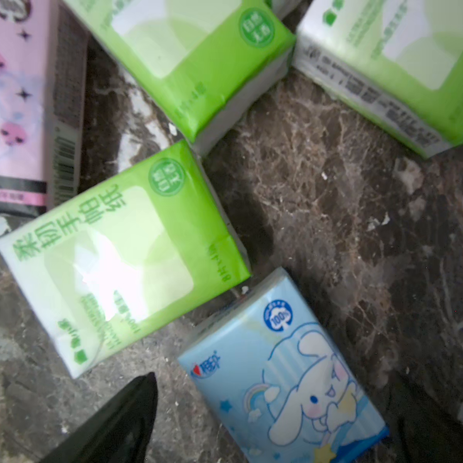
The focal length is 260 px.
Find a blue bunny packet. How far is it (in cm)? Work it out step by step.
Location: (287, 360)
Opposite edges: (224, 427), (338, 348)
Apparent size = sqrt((338 - 224)^2 + (427 - 348)^2) = 139 px
Physical size: about 5.1 cm
Depth = focal length * physical size / apparent size = 260 * 5.1 / 139 = 9.5 cm
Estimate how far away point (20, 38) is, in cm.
8.6
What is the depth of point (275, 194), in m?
0.120
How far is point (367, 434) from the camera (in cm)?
10.2
